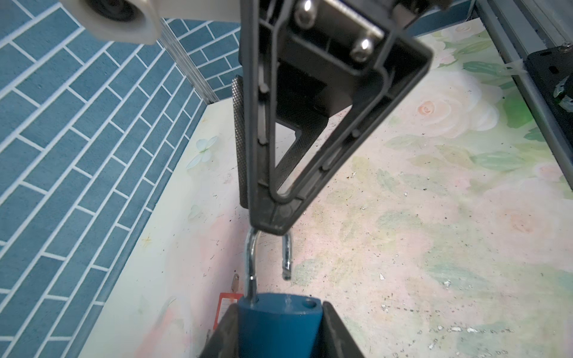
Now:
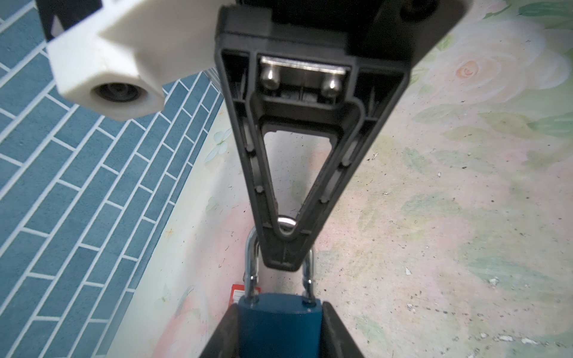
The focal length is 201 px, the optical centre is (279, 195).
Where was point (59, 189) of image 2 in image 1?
[22, 192]
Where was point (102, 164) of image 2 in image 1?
[74, 166]
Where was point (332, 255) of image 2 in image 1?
[317, 263]
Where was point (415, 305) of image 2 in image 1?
[388, 306]
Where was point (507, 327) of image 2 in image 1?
[457, 320]
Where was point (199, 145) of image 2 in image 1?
[180, 151]
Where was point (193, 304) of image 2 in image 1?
[175, 315]
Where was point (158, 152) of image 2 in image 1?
[136, 156]
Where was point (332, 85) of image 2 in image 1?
moved
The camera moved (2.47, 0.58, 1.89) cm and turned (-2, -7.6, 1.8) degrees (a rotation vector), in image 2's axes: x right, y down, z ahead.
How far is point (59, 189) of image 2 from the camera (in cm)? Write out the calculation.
Match in image 1: (22, 192)
Lens distortion: small
Corrected for the turn = (22, 192) rotated by (2, 7.6, -1.8) degrees = (82, 192)
Parallax in x = 82 - 59 = 23 px
Pixels from centre = 82 - 279 = -197 px
Depth = (focal length × move right - pixels from centre × move ahead) / parallax = (201 × 2.47 - (-197) × 1.89) / 23 = (496.47 - (-372.33)) / 23 = 868.8 / 23 = 37.8 cm
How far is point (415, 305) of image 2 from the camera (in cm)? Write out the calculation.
Match in image 1: (388, 306)
Lens distortion: small, but non-square pixels can throw off triangulation
Depth by eye ≈ 19.5 cm
